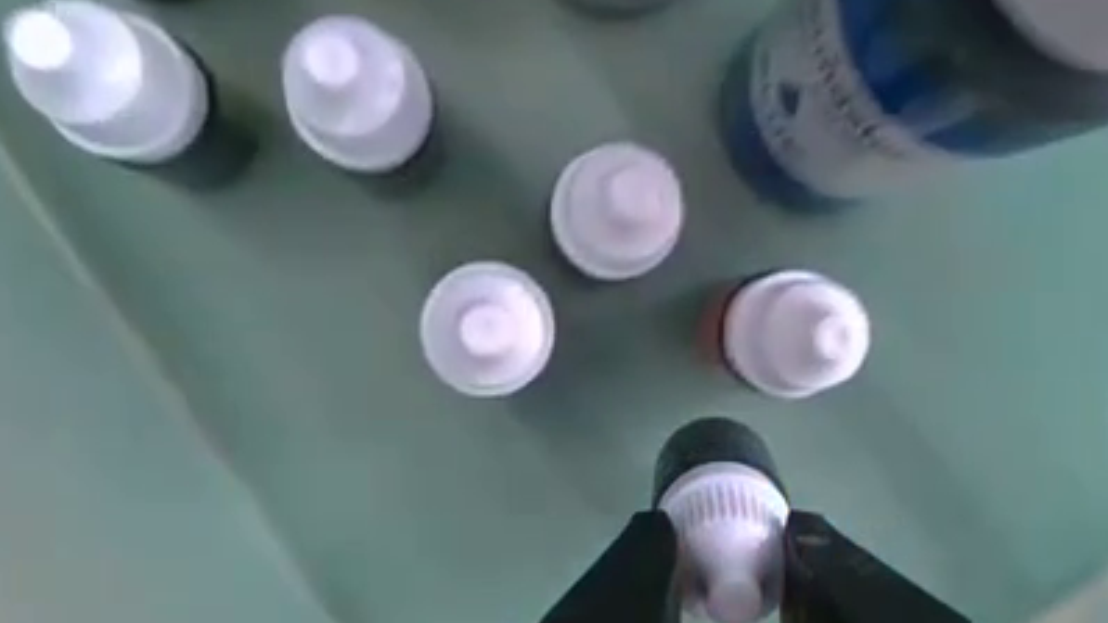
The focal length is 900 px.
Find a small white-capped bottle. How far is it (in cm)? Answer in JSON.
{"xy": [107, 73], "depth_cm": 10.8}
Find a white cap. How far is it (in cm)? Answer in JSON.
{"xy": [619, 196], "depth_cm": 12.7}
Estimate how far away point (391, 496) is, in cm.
16.1
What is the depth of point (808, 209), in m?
0.169
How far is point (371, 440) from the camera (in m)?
0.160
